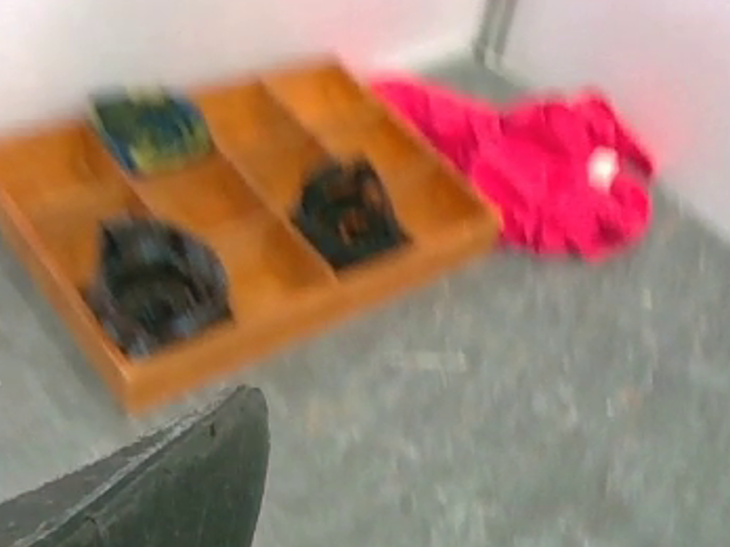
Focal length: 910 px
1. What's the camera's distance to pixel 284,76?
0.908 metres.
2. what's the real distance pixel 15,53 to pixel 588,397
Best guess: 0.516 metres.
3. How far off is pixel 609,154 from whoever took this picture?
Looks like 0.905 metres.
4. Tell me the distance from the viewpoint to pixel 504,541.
Depth: 0.627 metres.
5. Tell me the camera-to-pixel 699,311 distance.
It's roughly 0.813 metres from the lens.
